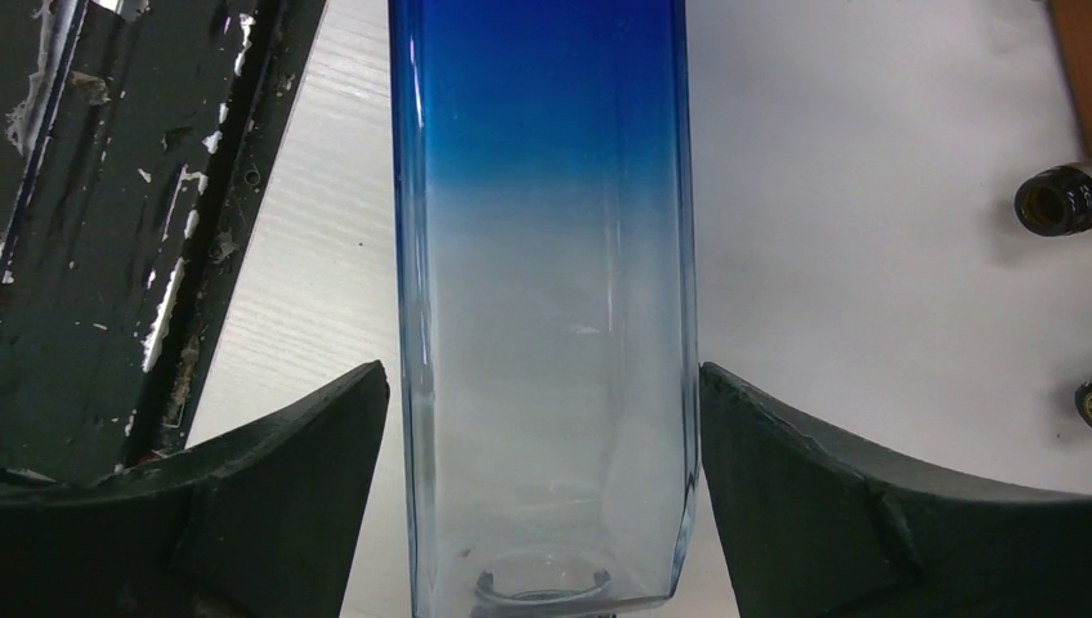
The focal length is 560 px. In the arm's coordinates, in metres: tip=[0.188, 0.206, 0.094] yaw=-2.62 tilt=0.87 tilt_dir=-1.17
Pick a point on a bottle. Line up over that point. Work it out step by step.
Bottle: at (1056, 193)
Where the gripper would land: (536, 373)
Offset right in the picture: about 0.221 m
Offset up in the picture: about 0.064 m
Picture right, in the arm's axes = (cos(yaw), sin(yaw)) = (cos(-2.62), sin(-2.62)) = (-0.867, -0.498)
Picture up, in the arm's axes = (-sin(yaw), cos(yaw)) = (0.498, -0.867)
Move = offset right * picture right + offset up * picture up = 0.221 * (-0.867, -0.498) + 0.064 * (0.498, -0.867) = (-0.160, -0.166) m
Goal = tip + move = (0.188, 0.206) + (-0.160, -0.166) = (0.028, 0.040) m
Length of the move = sqrt((-0.160)^2 + (-0.166)^2) = 0.231 m
Lined up to begin with (within 0.02 m)? 0.231 >= 0.02, so no
